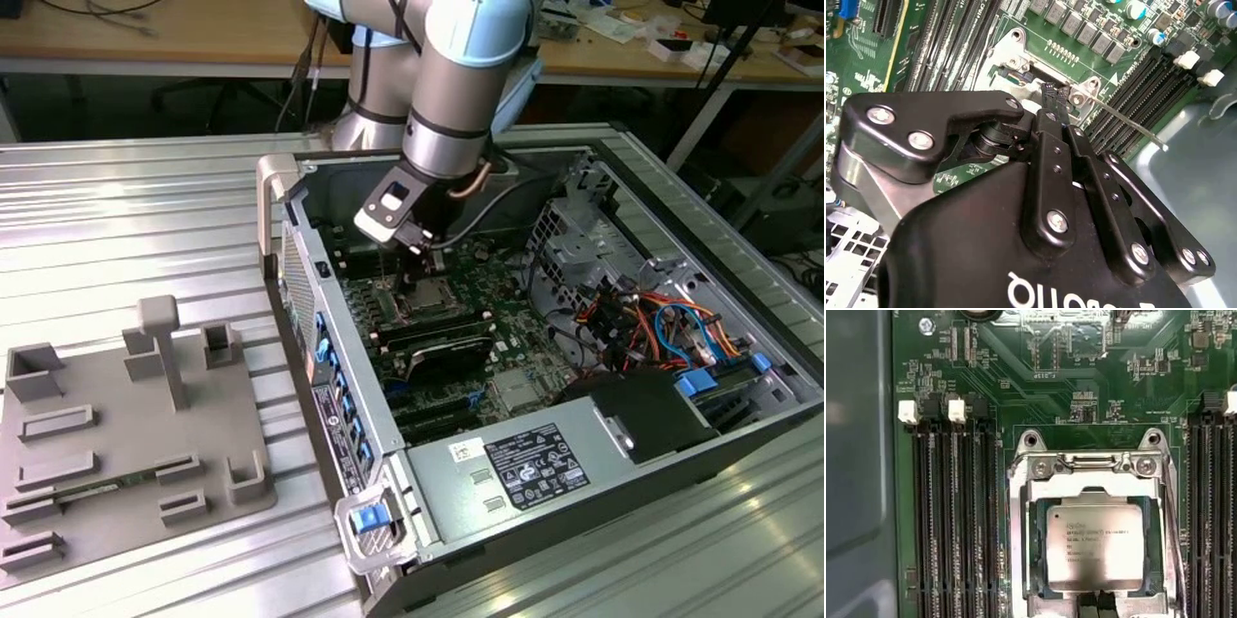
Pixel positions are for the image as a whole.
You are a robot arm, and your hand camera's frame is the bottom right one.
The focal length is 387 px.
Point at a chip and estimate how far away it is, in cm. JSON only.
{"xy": [1094, 550], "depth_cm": 16.7}
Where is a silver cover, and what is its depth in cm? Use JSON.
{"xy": [1019, 544], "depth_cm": 17.4}
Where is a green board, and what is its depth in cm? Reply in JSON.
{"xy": [1067, 369], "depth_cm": 17.3}
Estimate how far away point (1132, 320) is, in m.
0.173
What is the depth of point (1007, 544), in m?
0.174
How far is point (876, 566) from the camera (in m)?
0.160
